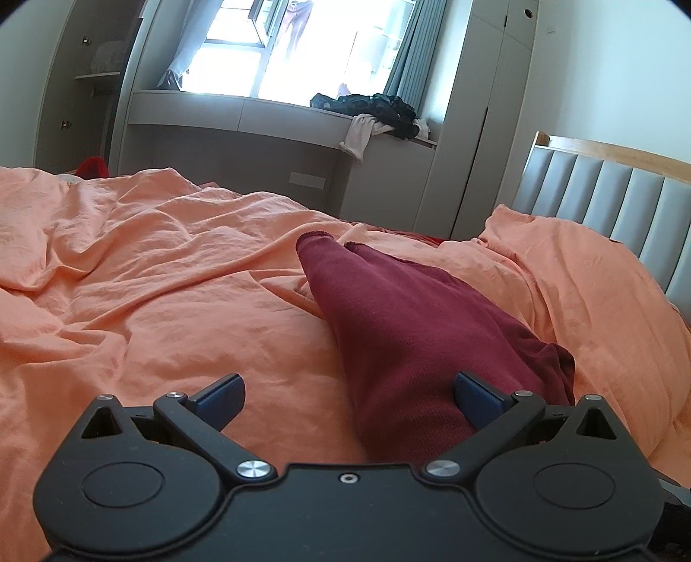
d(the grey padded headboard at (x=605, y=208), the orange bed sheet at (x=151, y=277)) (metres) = 1.35
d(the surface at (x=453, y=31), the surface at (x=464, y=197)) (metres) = 1.18
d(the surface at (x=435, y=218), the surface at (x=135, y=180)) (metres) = 1.68
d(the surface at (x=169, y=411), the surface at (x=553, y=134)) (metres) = 2.05
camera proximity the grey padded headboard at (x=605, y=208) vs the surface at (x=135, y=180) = surface at (x=135, y=180)
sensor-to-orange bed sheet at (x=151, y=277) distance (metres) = 0.29
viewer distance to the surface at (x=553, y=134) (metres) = 1.41
